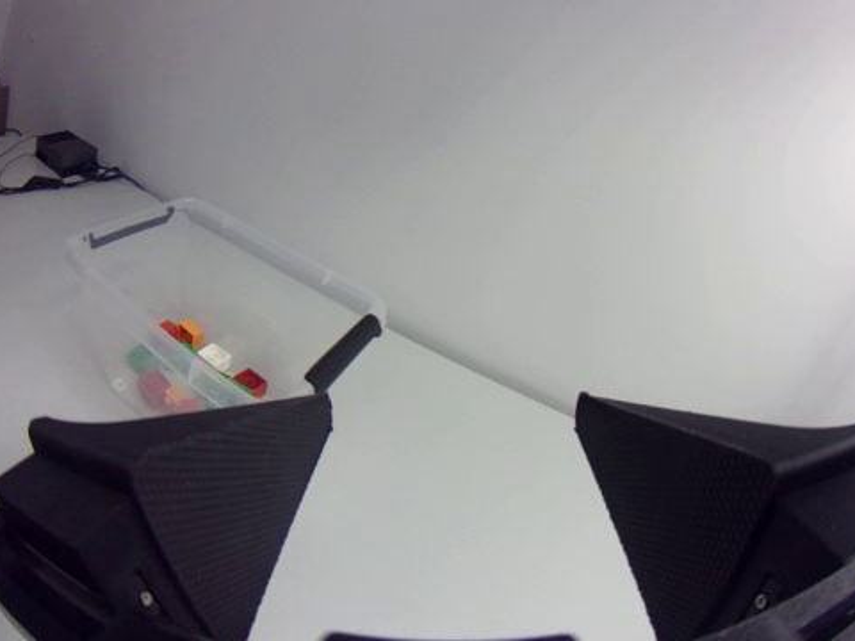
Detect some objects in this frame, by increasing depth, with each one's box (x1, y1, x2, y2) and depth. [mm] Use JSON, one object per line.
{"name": "green toy block", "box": [194, 376, 230, 399], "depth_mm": 212}
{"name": "green toy block", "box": [126, 344, 159, 374], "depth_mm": 256}
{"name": "red toy block", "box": [137, 369, 171, 408], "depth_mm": 269}
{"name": "clear plastic bin", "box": [68, 199, 385, 415], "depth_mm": 395}
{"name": "orange toy block", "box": [178, 319, 205, 351], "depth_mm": 408}
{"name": "red toy block", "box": [233, 369, 267, 399], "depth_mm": 411}
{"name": "white toy block", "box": [198, 344, 232, 372], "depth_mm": 413}

